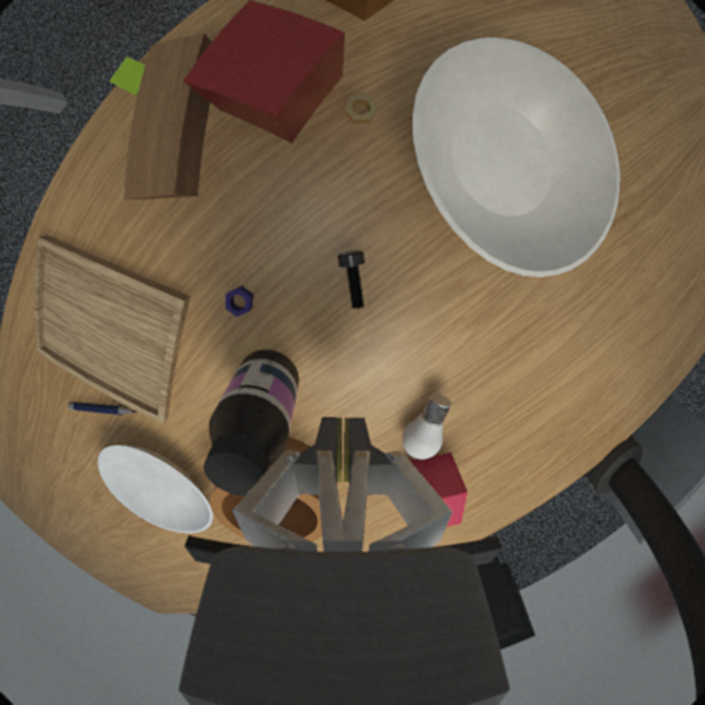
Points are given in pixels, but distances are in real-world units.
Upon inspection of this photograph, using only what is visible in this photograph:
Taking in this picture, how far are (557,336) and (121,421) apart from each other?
1.258 ft

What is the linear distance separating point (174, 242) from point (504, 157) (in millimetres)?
213

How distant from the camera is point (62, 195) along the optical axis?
133 mm

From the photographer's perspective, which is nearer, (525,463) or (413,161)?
(413,161)

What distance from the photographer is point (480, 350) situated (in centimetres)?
20.5

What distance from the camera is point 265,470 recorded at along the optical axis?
4.97 inches

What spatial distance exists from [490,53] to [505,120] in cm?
4.8

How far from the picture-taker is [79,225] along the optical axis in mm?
146

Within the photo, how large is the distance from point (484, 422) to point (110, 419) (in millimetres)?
340

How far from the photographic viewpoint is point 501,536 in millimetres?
1804

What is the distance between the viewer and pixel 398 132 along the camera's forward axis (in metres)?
0.142

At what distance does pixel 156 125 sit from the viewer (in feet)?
0.344

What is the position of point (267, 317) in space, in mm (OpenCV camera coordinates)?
(-54, -22, 187)

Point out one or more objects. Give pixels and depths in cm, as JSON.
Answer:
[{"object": "nut", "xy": [234, 306], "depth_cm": 17.9}, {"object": "bulb", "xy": [427, 428], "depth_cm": 20.2}, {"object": "bolt", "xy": [353, 275], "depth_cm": 16.8}, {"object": "bowl", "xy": [516, 155], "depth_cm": 14.3}, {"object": "tray", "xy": [108, 326], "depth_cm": 17.8}, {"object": "bottle", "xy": [252, 421], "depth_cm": 13.6}]

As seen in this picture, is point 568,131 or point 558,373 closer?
point 568,131

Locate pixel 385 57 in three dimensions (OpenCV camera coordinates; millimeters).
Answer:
(20, -175, 119)

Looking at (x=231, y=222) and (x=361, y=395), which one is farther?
(x=361, y=395)

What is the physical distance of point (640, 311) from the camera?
196 millimetres
